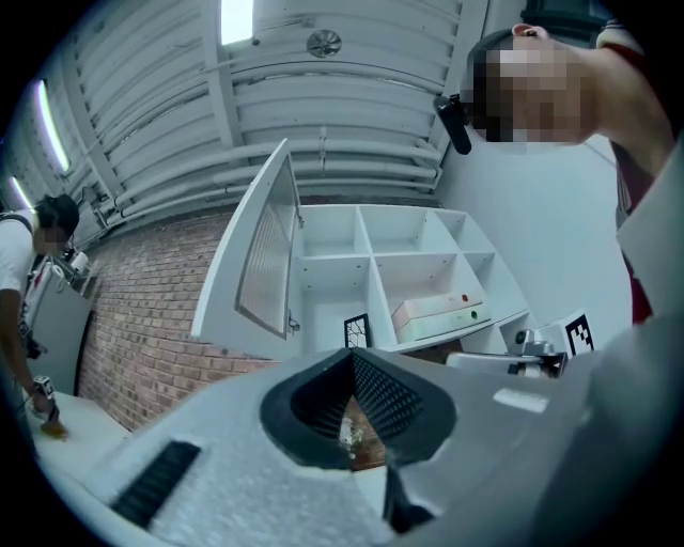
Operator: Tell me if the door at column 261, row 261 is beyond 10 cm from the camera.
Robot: Yes
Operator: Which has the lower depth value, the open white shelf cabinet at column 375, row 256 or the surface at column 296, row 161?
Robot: The open white shelf cabinet at column 375, row 256
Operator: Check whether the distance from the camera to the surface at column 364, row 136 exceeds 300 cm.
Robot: No
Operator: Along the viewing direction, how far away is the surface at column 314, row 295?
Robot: About 70.5 cm
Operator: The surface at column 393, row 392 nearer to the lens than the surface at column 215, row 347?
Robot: Yes
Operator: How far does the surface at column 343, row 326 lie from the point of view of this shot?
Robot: About 64.2 cm
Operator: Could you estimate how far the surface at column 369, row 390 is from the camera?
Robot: About 8.6 cm
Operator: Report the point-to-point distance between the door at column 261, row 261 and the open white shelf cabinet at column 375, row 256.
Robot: About 39.8 cm
